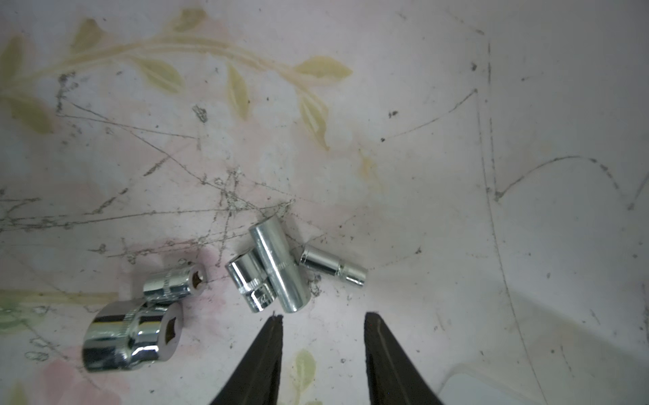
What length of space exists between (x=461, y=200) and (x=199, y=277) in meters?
0.15

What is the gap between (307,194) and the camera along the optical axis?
129 mm

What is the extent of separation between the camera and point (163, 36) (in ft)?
0.40

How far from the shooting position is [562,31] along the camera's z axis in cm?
11.6

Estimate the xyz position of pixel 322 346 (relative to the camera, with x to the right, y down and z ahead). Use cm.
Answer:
(0.1, 8.5, 13.9)

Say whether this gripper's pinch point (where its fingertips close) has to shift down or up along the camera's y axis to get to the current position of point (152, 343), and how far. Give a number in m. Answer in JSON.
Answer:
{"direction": "down", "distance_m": 0.017}

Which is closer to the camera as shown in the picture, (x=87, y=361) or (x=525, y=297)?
(x=87, y=361)

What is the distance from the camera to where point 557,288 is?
13.1cm

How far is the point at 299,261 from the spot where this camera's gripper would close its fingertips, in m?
0.04

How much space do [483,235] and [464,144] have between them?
0.162 ft

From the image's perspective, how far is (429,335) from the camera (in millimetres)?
136

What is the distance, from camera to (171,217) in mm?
133

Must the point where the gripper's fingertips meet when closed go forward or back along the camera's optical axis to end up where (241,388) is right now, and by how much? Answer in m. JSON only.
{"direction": "back", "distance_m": 0.035}

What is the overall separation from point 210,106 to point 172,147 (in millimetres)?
31

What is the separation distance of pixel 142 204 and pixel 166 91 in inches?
2.42

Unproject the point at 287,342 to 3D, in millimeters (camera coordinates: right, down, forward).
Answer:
(-20, 83, 140)

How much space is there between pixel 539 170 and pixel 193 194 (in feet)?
0.63

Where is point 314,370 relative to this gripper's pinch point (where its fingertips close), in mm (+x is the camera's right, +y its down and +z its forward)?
(-5, 49, 46)

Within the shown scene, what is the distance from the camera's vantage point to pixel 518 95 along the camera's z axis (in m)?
0.12

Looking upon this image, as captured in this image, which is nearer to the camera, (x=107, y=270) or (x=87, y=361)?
(x=87, y=361)

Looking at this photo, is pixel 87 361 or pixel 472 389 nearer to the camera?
pixel 87 361

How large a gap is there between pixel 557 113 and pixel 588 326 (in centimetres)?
11.7

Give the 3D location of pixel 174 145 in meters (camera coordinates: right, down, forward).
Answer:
(-0.082, -0.028, 0.128)

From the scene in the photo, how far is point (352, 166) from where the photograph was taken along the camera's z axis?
0.13m

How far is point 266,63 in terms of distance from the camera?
12.2 centimetres
